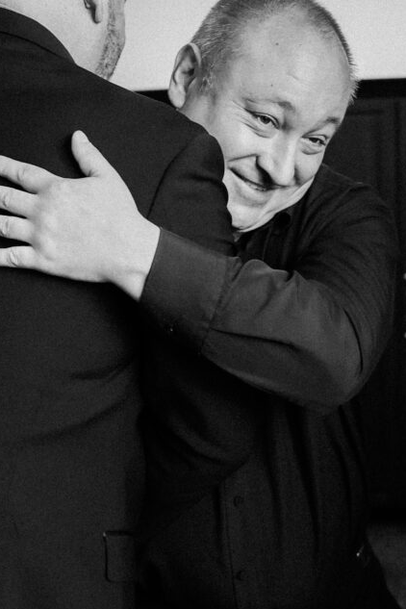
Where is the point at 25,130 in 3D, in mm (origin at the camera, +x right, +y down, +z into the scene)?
(-179, -176, 1065)

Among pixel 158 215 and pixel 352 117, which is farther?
pixel 352 117

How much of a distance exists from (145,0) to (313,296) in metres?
5.59

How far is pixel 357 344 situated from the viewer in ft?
3.81

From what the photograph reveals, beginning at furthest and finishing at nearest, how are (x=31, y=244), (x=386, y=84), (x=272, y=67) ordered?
(x=386, y=84), (x=272, y=67), (x=31, y=244)

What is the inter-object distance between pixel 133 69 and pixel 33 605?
564cm

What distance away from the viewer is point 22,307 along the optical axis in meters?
1.03

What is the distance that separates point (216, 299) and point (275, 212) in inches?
13.9

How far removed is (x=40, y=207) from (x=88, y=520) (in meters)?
0.32

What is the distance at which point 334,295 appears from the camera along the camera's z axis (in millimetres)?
1171

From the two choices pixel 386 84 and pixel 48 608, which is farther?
pixel 386 84

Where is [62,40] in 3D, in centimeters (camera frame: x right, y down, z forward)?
(-16, -29, 116)

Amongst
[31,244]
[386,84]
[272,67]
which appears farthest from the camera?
[386,84]

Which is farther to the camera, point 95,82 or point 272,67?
point 272,67

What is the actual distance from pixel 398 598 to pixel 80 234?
3.56 m

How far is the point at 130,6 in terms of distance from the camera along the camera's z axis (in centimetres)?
642

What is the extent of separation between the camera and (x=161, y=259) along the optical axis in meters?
1.06

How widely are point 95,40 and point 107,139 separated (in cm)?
19

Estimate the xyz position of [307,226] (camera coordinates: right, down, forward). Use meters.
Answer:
(0.14, -0.10, 1.38)

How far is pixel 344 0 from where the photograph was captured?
19.7 ft

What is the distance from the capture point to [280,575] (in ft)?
4.35

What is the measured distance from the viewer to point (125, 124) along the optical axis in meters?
1.08

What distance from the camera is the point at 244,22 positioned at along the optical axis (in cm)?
133
